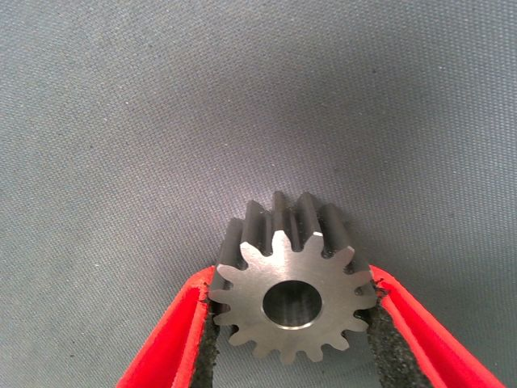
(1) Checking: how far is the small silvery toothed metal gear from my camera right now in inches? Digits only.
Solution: 3
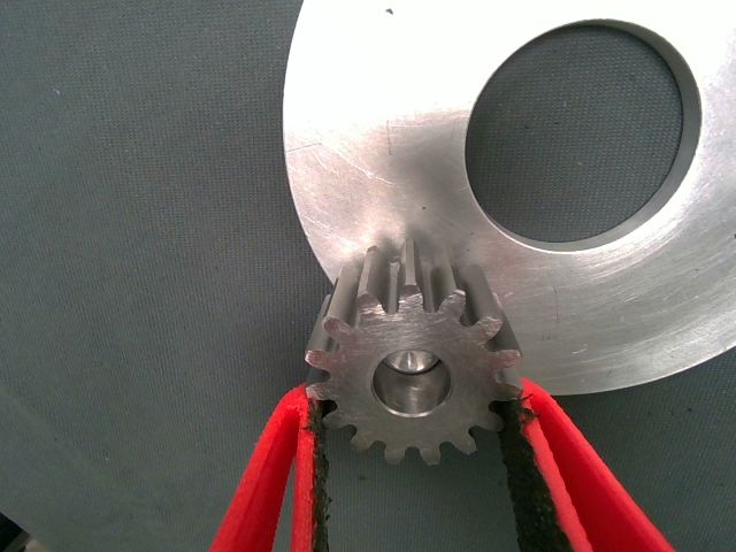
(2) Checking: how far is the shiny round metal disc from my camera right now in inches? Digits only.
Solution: 5
